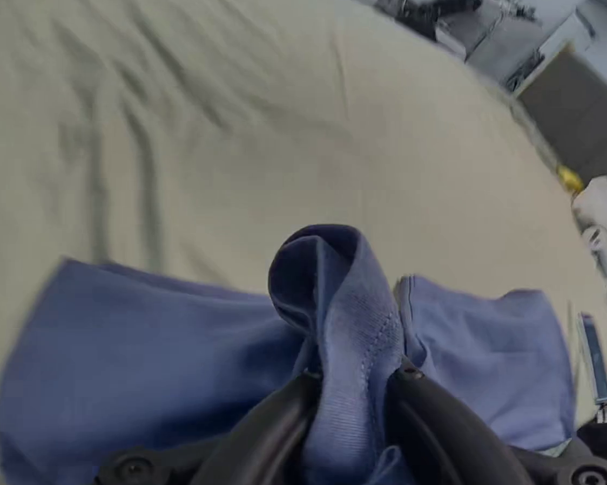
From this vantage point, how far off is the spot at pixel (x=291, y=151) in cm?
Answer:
Its depth is about 27.0 cm.
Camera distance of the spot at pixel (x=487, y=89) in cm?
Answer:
81.0 cm or so.
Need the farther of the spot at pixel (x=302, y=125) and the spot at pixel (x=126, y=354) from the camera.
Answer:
My answer is the spot at pixel (x=302, y=125).
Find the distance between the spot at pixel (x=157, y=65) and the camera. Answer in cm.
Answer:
Maybe 26.1 cm.
